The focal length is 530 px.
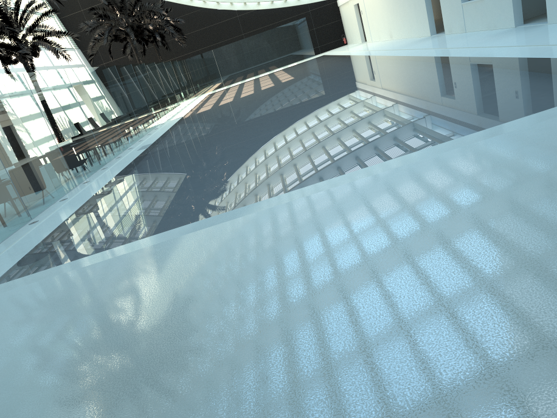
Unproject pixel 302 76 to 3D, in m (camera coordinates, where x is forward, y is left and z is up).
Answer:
(25.33, -1.08, 5.89)

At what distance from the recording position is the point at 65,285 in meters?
5.40

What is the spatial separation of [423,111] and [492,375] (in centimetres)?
678

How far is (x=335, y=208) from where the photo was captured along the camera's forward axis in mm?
5045

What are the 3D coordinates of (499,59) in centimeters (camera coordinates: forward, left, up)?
(1102, -431, 287)

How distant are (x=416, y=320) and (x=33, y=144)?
10.8 metres

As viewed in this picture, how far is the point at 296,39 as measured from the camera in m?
40.9

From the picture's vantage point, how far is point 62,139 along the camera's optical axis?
43.5ft

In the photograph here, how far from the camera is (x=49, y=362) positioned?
12.1 feet

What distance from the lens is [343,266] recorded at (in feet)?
12.2

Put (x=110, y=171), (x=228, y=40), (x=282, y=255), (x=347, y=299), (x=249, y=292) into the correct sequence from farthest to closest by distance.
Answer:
(x=228, y=40) > (x=110, y=171) > (x=282, y=255) > (x=249, y=292) > (x=347, y=299)

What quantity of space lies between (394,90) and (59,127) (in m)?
7.90

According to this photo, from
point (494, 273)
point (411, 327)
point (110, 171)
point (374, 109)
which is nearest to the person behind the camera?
point (411, 327)

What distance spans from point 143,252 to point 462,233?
11.2ft

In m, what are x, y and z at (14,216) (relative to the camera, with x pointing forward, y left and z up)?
(9.74, 4.80, -0.14)

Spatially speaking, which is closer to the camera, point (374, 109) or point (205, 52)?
point (374, 109)

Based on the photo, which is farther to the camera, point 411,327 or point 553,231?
point 553,231

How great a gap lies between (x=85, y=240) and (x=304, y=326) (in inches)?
203

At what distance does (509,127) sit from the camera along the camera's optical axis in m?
5.96

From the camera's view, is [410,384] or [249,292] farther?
[249,292]

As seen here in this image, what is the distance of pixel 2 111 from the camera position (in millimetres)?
10774

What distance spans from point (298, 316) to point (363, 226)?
1.38 meters

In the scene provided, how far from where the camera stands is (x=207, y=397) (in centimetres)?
265
